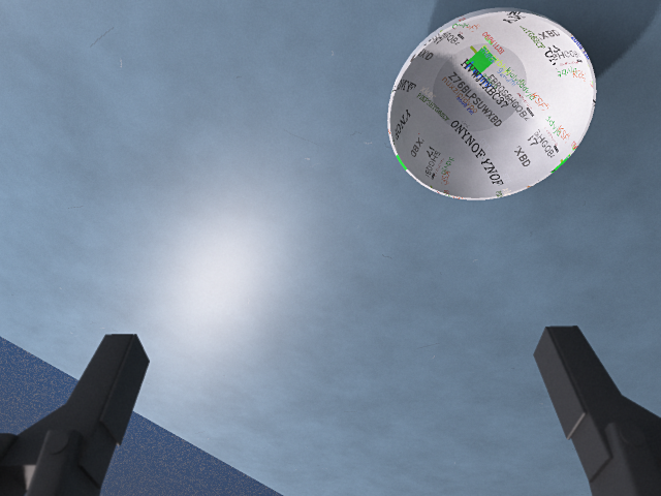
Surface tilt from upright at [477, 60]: 90°
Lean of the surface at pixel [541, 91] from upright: 52°
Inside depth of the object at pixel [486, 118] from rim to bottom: 3.7 centimetres
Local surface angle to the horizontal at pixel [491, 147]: 40°
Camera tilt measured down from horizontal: 48°
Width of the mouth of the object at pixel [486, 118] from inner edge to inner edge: 9.9 centimetres
